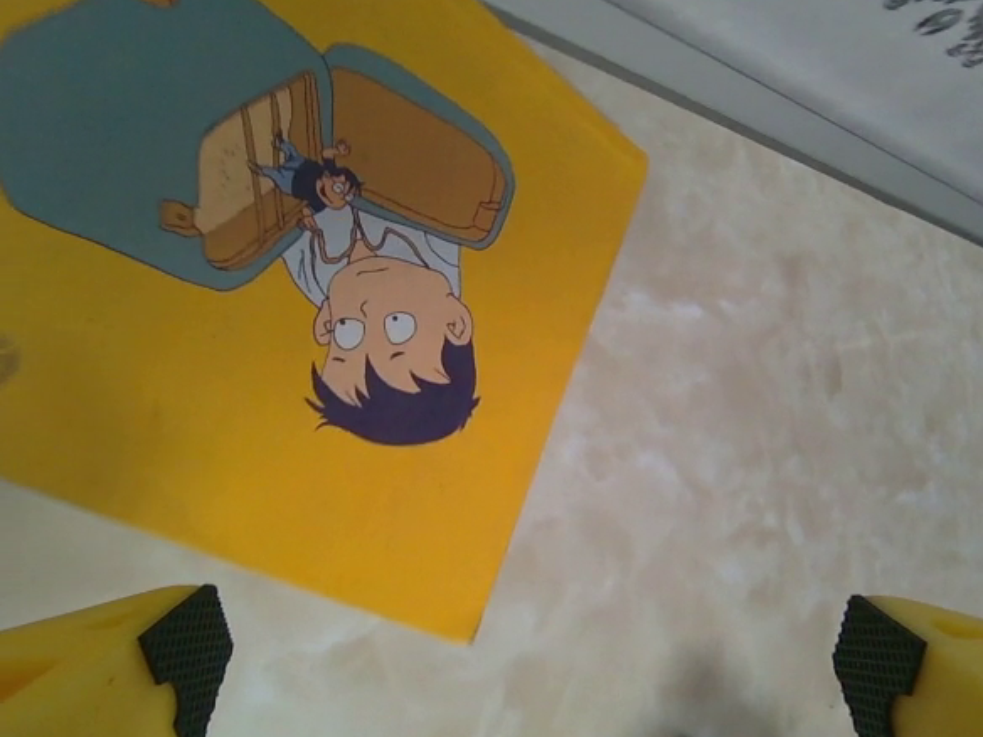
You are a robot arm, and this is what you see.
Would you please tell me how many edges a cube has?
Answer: Twelve edges.
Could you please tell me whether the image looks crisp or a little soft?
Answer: A little soft.
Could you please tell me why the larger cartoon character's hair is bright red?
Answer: It isn't red; it's dark purple.
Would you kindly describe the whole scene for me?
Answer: A yellow sheet or book cover with a cartoon of a dark-haired person and a much smaller figure lies on a pale, marbled surface. A white object with some dark markings is partly visible at the upper right. Two yellow gripper fingers with dark textured pads show at the lower corners.
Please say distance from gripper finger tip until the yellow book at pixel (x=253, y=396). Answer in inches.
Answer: Roughly 3.0 inches.
